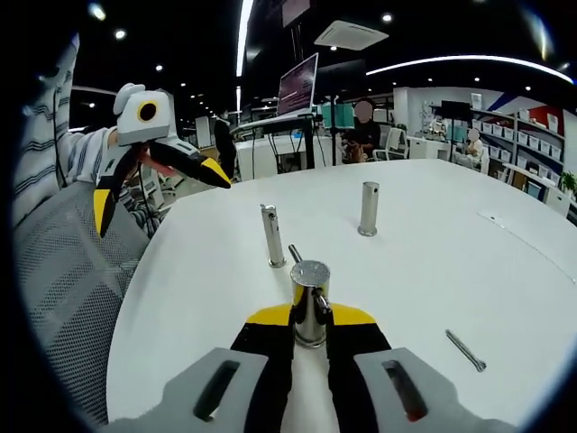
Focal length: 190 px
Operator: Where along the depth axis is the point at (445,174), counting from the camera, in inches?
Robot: 19.8 in
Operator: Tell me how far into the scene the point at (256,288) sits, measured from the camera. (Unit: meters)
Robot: 0.166 m
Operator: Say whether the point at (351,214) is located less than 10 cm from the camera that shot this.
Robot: No
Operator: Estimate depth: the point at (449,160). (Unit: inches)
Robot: 104.4 in
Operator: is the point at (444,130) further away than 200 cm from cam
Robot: Yes
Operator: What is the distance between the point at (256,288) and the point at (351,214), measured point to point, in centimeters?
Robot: 18.2 cm
